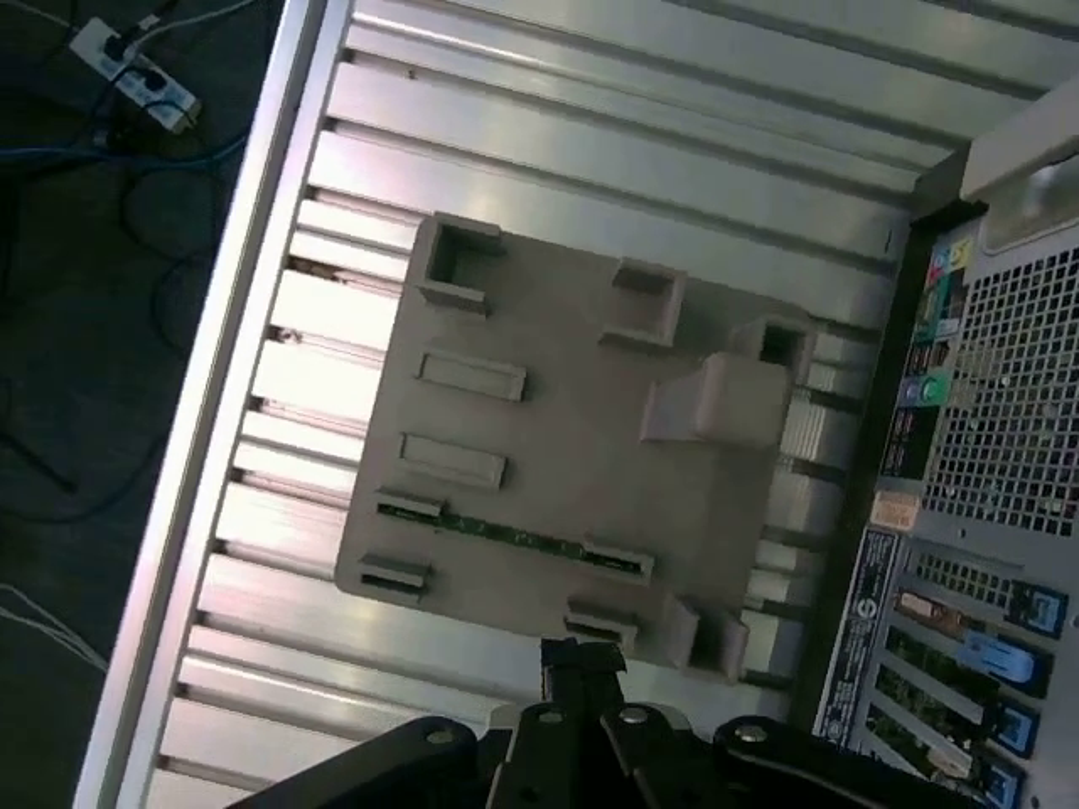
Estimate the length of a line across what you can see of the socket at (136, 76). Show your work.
True size ~ 22.3 cm
Edges: (82, 31), (189, 120)
Size in the image = sqrt((189 - 82)**2 + (120 - 31)**2) = 139 px
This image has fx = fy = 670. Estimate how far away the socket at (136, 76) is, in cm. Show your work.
Distance from the camera = focal length * true size / size in the image = 670 * 22.3 / 139 = 107.5 cm
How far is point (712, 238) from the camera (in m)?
0.37
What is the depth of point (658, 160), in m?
0.37
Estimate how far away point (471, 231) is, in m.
0.32
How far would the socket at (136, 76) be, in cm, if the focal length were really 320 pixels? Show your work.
Distance from the camera = focal length * true size / size in the image = 320 * 22.3 / 139 = 51.3 cm
